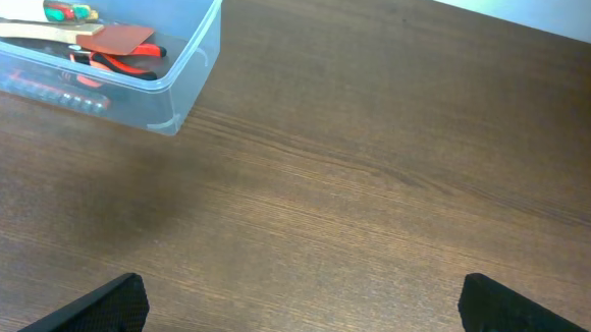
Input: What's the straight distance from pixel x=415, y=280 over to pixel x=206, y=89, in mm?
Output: That's roughly 343 millimeters.
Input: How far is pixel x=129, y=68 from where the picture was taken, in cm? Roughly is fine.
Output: Pixel x=129, y=68 sits about 39 centimeters away.
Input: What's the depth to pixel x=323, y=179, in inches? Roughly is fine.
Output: The camera is 16 inches from pixel x=323, y=179.
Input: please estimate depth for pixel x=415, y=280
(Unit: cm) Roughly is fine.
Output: Depth: 35 centimeters.
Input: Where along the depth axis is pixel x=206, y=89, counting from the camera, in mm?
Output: Maybe 438 millimeters.
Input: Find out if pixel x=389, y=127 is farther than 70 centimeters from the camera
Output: No.
